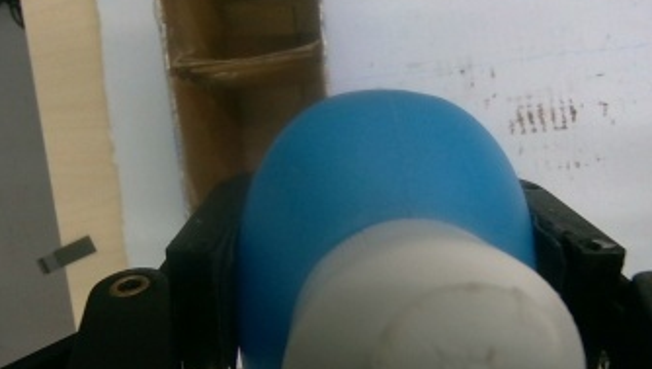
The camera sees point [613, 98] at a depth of 43.5 cm.
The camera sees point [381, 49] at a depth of 43.2 cm.
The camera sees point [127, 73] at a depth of 44.7 cm.
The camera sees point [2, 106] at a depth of 111.5 cm.
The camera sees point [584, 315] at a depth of 7.7 cm.
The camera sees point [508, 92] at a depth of 43.6 cm.
